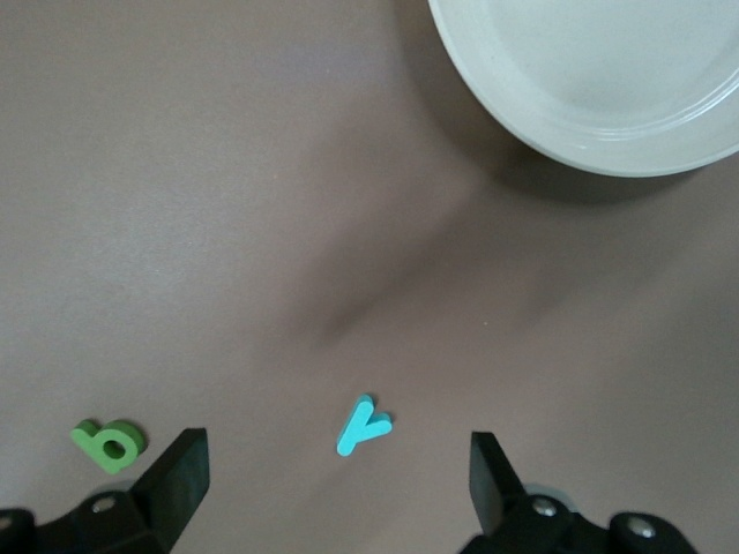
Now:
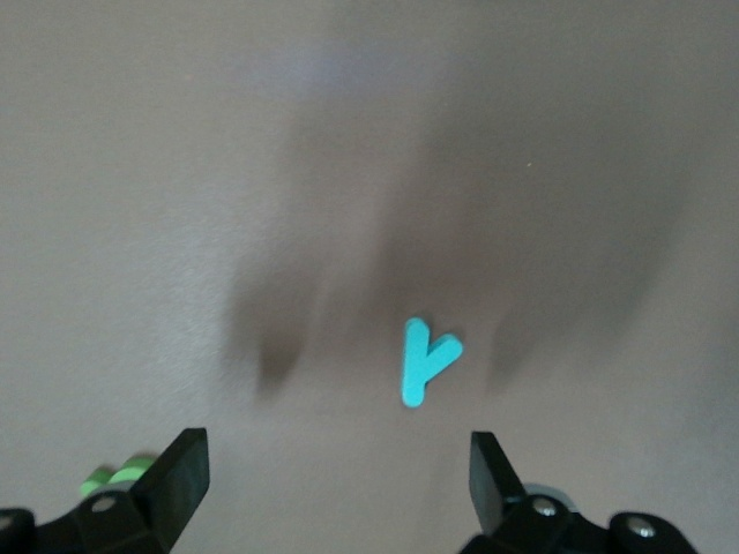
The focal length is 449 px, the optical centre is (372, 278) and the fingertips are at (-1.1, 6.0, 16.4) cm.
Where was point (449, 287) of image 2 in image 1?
[398, 383]
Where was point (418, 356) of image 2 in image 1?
[359, 423]
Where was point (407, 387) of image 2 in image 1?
[342, 442]
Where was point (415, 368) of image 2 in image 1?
[353, 431]
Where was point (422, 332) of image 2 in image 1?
[368, 409]
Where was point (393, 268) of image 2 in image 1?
[364, 357]
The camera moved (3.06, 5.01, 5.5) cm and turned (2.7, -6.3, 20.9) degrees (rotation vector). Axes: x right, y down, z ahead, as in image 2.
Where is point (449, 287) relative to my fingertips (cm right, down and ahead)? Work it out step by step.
Match in image 1: (398, 383)
Lens distortion: small
Corrected for the turn = (398, 383) rotated by (-2.7, 6.3, -20.9) degrees = (488, 381)
Shift in y = 381 − 287 = 94 px
Pixels from centre = 381 − 278 = 103 px
Depth = (focal length × move down − pixels from centre × move ahead) / shift = (449 × 5.01 − 103 × 5.5) / 94 = (2249.49 − 566.5) / 94 = 1682.99 / 94 = 17.9 cm
Right of the camera = (x − centre x) × depth / focal length = (449 − 372) × 17.9 / 449 = 3.1 cm
Down from the camera = (y − centre y) × depth / focal length = (287 − 278) × 17.9 / 449 = 0.4 cm
From the fingertips = (right, down, depth) − fingertips = (3.1, 0.4, 17.9) − (-1.1, 6.0, 16.4) = (4.2, -5.6, 1.5) cm
Between the fingers? no
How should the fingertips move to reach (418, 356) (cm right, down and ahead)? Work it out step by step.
Match in image 1: (359, 423)
Lens distortion: small
Corrected for the turn = (359, 423) rotated by (-2.7, 6.3, -20.9) degrees = (466, 434)
Shift in y = 434 − 356 = 78 px
Pixels from centre = 434 − 278 = 156 px
Depth = (focal length × move down − pixels from centre × move ahead) / shift = (449 × 5.01 − 156 × 5.5) / 78 = (2249.49 − 858) / 78 = 1391.49 / 78 = 17.8 cm
Right of the camera = (x − centre x) × depth / focal length = (418 − 372) × 17.8 / 449 = 1.8 cm
Down from the camera = (y − centre y) × depth / focal length = (356 − 278) × 17.8 / 449 = 3.1 cm
From the fingertips = (right, down, depth) − fingertips = (1.8, 3.1, 17.8) − (-1.1, 6.0, 16.4) = (2.9, -2.9, 1.4) cm
Between the fingers? no
